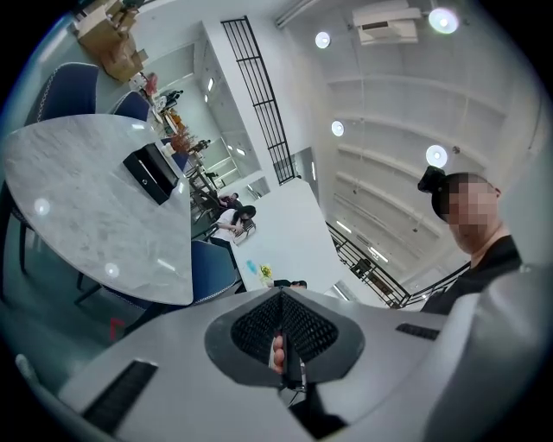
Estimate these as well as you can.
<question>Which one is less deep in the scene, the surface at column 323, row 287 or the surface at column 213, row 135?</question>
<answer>The surface at column 323, row 287</answer>
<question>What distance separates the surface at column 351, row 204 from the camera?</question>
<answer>19.6 ft</answer>
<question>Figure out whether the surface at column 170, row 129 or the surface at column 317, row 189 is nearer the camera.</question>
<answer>The surface at column 170, row 129</answer>
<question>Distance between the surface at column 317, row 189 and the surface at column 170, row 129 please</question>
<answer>20.1 ft</answer>
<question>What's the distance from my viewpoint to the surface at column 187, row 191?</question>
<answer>2.9 ft</answer>
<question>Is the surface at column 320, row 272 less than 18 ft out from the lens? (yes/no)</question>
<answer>Yes</answer>
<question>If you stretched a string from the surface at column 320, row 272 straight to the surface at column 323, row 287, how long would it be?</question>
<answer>1.1 ft</answer>
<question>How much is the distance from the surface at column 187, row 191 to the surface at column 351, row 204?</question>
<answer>22.0 ft</answer>
